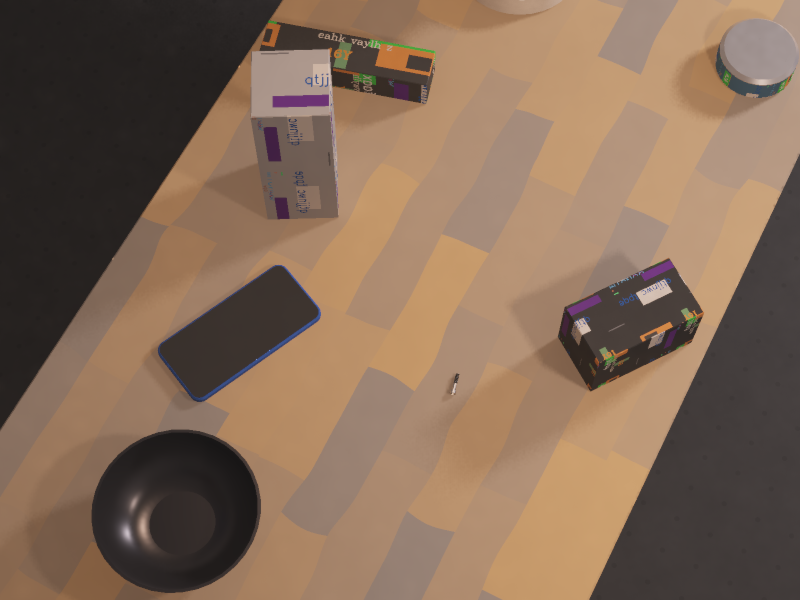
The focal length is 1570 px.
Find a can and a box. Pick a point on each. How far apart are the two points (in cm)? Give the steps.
Can: pixel (756, 58), depth ≈ 167.8 cm
Box: pixel (629, 324), depth ≈ 150.6 cm
Difference in the image plane ≈ 32.4 cm
Depth difference = 167.8 − 150.6 = 17.2 cm
Total distance = √(difference in the image plane² + depth difference²) = √(32.4² + 17.2²) = 36.7 cm
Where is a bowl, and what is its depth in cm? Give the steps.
Location: (176, 511)
Edges: (92, 511), (260, 511)
Apparent size = 260 − 92 = 168 px
True size ≈ 15.6 cm
Depth = focal length × true size ÷ apparent size = 1570 × 15.6 ÷ 168 = 145.8 cm
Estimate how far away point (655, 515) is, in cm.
215.0
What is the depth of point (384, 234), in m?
1.631
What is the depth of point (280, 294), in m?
1.594
